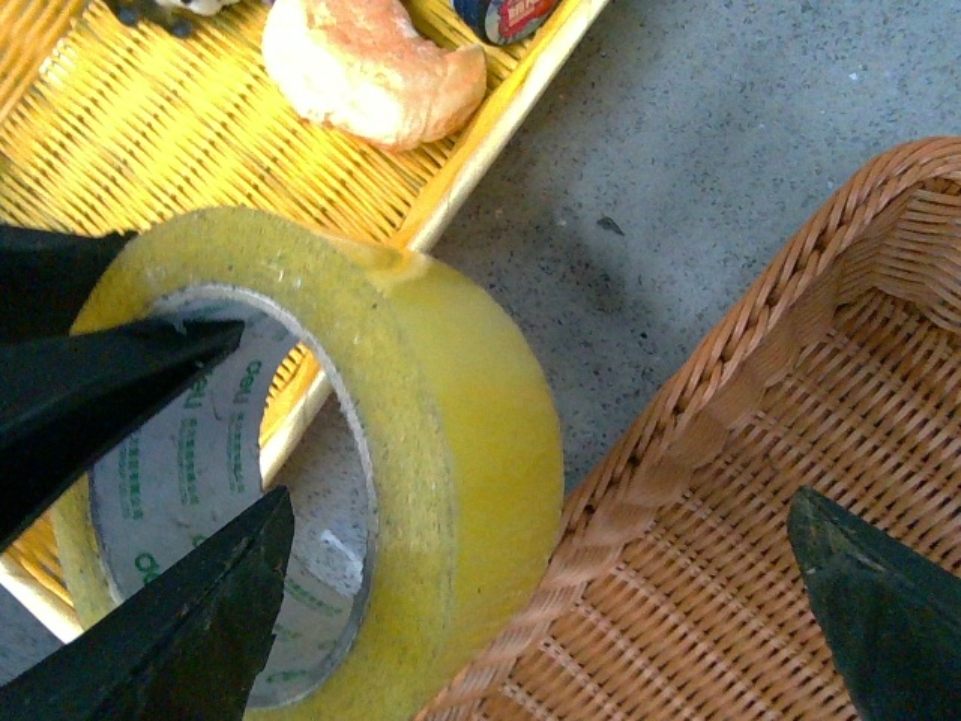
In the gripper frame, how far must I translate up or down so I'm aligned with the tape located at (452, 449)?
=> 1 cm up
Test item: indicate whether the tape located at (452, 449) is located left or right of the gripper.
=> left
